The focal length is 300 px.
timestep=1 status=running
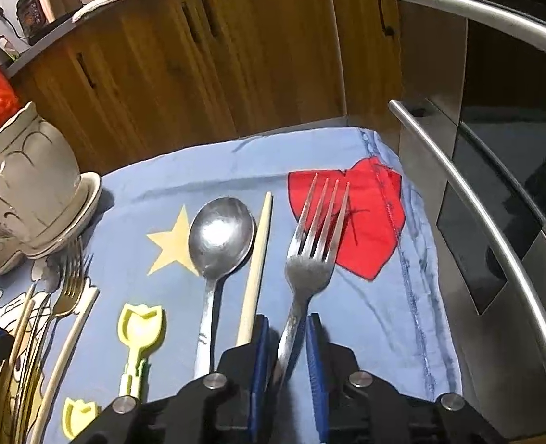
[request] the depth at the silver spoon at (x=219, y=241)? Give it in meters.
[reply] 0.164 m
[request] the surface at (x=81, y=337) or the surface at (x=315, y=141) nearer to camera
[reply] The surface at (x=81, y=337)
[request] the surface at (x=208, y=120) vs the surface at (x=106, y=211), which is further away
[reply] The surface at (x=208, y=120)
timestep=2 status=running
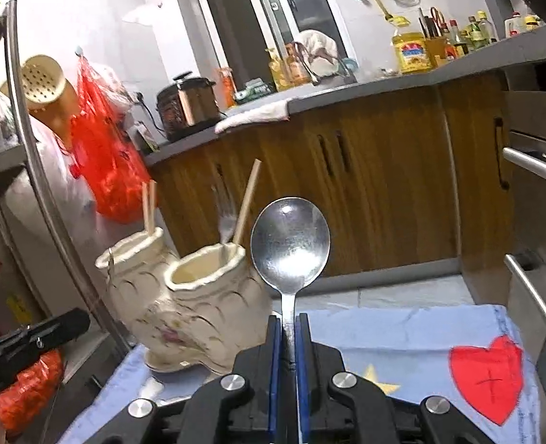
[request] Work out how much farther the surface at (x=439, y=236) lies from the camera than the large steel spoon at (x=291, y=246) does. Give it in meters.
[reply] 0.849 m
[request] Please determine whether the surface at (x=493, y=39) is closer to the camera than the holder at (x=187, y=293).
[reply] No
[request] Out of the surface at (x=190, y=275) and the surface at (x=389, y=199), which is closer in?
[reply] The surface at (x=190, y=275)
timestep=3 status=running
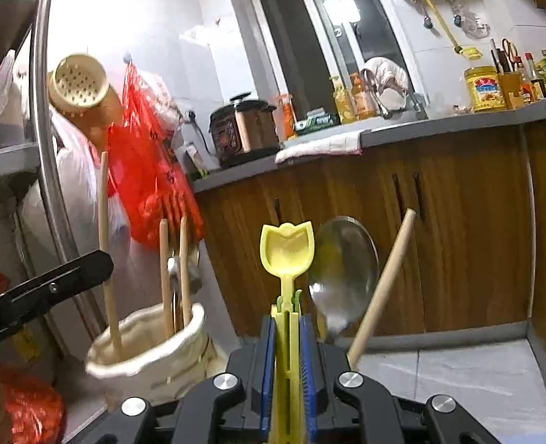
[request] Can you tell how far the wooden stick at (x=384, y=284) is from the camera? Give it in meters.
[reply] 0.126 m
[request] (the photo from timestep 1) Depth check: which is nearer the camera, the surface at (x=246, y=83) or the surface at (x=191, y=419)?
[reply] The surface at (x=191, y=419)
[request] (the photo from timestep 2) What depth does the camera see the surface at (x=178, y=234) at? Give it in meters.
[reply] 1.316 m
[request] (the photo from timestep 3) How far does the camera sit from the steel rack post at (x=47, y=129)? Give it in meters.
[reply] 0.360 m
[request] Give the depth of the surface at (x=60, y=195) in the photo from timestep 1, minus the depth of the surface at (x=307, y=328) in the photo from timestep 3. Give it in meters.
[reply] 0.082 m
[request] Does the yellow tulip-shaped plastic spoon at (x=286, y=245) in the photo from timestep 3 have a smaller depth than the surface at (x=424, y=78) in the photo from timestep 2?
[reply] Yes
